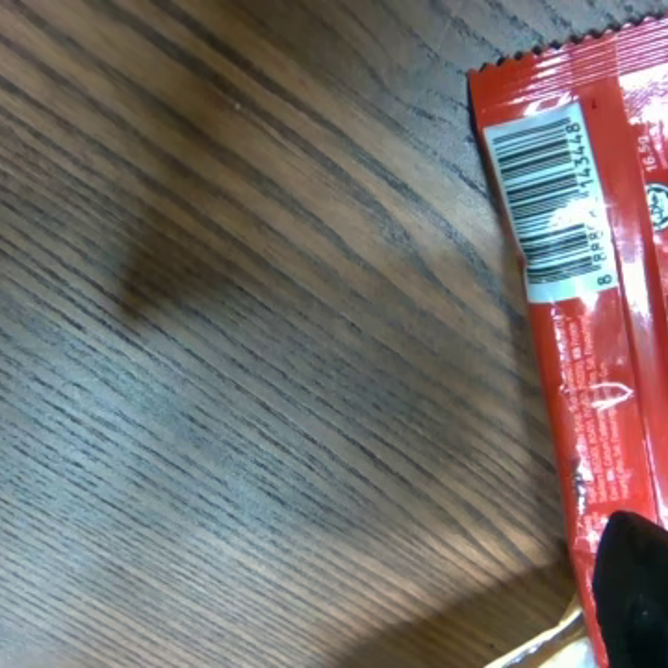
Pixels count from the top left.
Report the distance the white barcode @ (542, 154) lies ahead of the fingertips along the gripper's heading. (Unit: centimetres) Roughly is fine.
4 centimetres
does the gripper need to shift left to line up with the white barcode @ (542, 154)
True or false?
False
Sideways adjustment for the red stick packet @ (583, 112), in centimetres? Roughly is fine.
Right by 5 centimetres
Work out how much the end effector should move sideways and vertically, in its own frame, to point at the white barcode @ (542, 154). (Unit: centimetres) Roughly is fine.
Right by 5 centimetres, up by 5 centimetres
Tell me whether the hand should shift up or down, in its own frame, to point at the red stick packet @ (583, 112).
Up
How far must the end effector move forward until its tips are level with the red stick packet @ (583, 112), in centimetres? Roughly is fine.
4 centimetres
